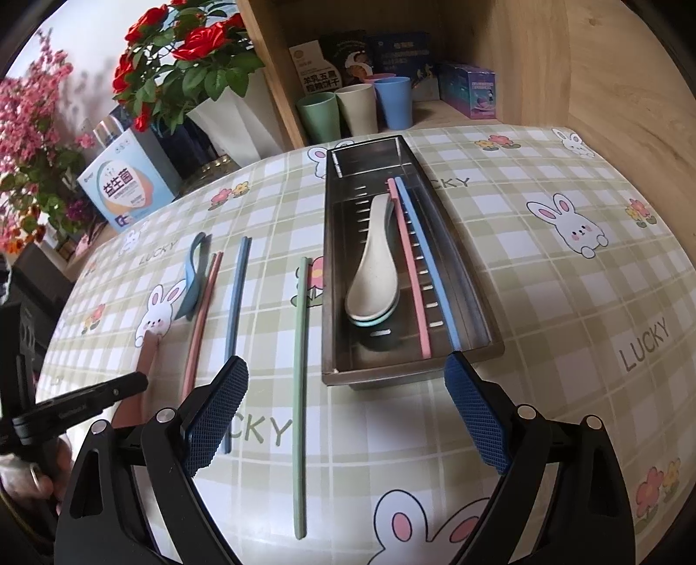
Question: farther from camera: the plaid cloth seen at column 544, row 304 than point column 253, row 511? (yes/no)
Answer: Yes.

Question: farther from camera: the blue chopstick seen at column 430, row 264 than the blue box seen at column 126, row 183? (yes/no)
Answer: No.

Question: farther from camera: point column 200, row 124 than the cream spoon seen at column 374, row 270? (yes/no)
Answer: Yes.

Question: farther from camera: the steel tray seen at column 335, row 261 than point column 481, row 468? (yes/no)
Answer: Yes.

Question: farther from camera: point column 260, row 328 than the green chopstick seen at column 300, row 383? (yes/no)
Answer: Yes.

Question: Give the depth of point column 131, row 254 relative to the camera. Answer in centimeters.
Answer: About 39cm.

